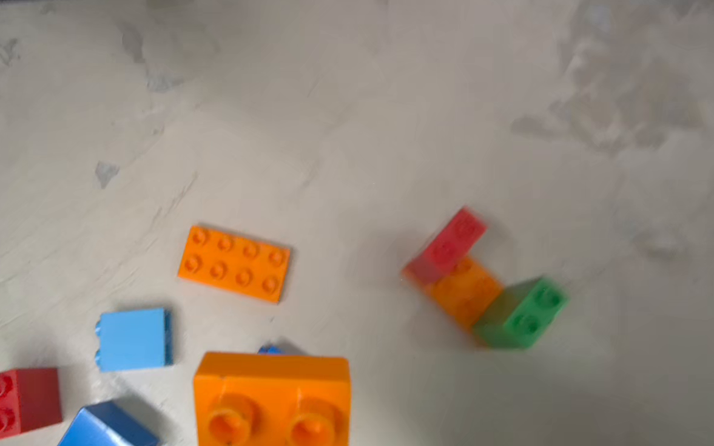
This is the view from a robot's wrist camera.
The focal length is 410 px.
Q1. Which is the more distant of the surface at <404, 227> and the long orange lego brick @ <272, 443>?
A1. The surface at <404, 227>

Q2. Which is the more distant of the surface at <381, 385> and the surface at <447, 131>?
A2. The surface at <447, 131>

Q3. Which is the more distant of the surface at <180, 317> and the surface at <620, 53>?
A3. The surface at <620, 53>

Q4. Looking at this photo, what's the depth of the surface at <557, 426>? (Unit: inches) Round it. Write numbers in words.
A4. Ten inches

Q5. From the camera, how far is the surface at <188, 56>? (Unit: inches) Round it. Write numbers in words.
A5. Eleven inches

Q6. The long orange lego brick @ <272, 443> from the surface at <188, 56>, distance? (Unit: inches) Round it. Write numbers in words.
A6. Eleven inches

Q7. Distance, the surface at <180, 317> to the surface at <381, 385>? (Unit: inches) Round it. Write numbers in words.
A7. Five inches

